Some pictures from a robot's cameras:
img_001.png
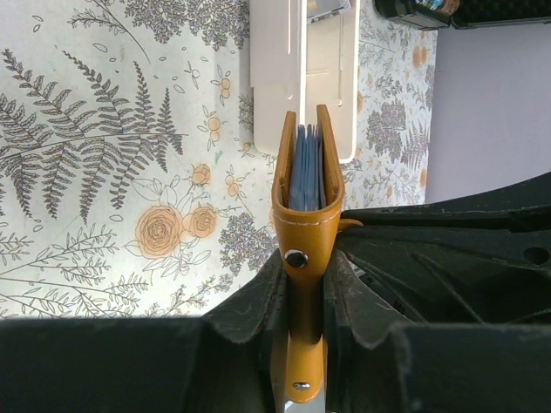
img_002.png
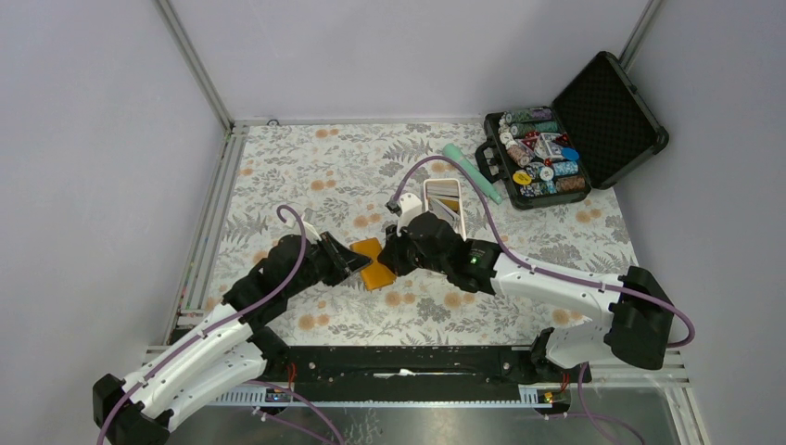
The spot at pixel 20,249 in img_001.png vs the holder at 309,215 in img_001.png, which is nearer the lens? The holder at 309,215 in img_001.png.
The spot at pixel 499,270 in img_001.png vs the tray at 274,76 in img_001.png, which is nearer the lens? The spot at pixel 499,270 in img_001.png.
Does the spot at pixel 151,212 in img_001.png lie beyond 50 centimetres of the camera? No.
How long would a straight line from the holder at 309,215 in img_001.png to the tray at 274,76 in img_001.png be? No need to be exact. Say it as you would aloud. Twenty-five centimetres.
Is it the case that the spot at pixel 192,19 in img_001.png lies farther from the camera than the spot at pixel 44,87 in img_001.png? Yes.
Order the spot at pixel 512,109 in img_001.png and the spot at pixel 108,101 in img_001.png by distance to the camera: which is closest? The spot at pixel 108,101 in img_001.png.
